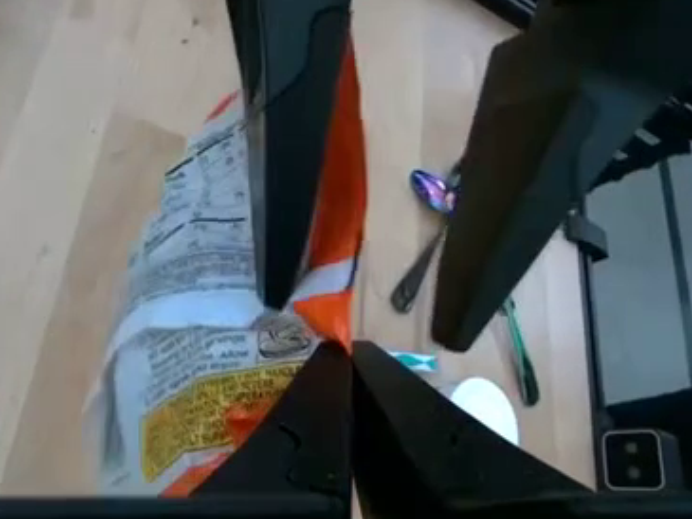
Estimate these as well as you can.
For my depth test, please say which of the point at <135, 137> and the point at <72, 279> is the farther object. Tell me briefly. The point at <135, 137>, I'd say.
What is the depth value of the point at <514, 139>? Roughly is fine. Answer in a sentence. The camera is 126 mm from the point at <514, 139>.
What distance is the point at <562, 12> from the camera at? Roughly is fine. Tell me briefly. Roughly 129 mm from the viewpoint.
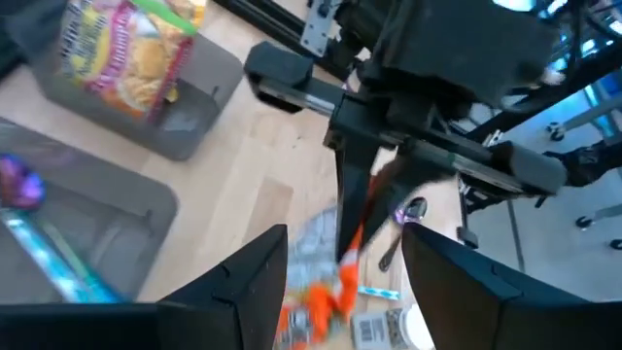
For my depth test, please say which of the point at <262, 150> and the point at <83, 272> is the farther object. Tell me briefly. The point at <262, 150>, I'd say.
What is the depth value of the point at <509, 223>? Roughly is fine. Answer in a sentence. The camera is 2332 mm from the point at <509, 223>.
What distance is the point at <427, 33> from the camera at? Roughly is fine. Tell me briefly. Roughly 125 mm from the viewpoint.
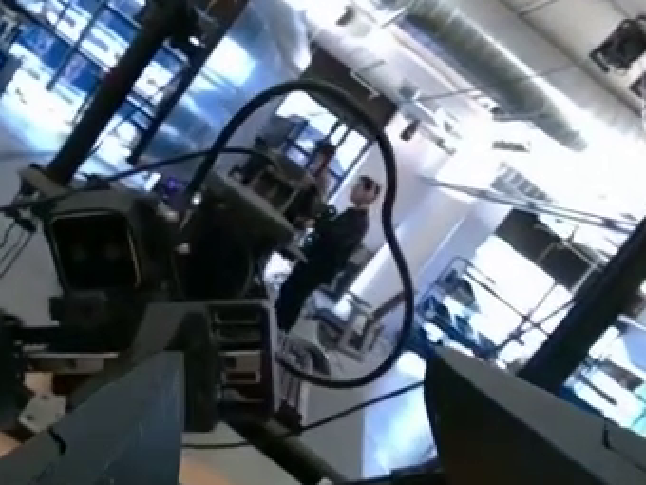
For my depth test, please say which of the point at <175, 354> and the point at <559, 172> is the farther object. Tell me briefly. The point at <559, 172>, I'd say.
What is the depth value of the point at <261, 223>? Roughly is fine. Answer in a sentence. The camera is 360 mm from the point at <261, 223>.
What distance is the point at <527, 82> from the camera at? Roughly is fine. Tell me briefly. Roughly 4412 mm from the viewpoint.
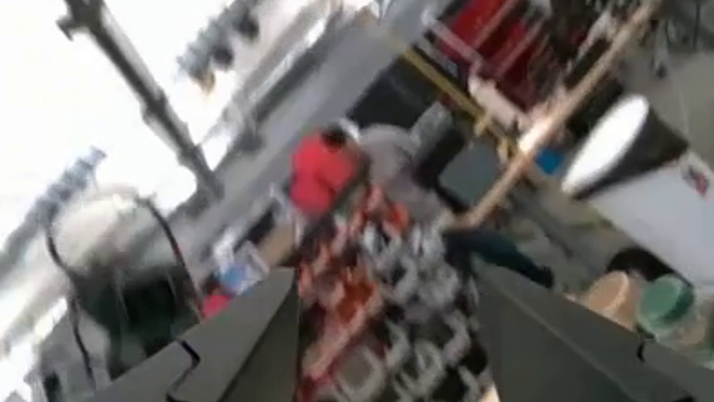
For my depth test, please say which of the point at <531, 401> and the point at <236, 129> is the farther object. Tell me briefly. The point at <236, 129>, I'd say.
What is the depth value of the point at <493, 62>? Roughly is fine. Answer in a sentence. The camera is 5067 mm from the point at <493, 62>.
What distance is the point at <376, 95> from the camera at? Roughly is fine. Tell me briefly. Roughly 5166 mm from the viewpoint.
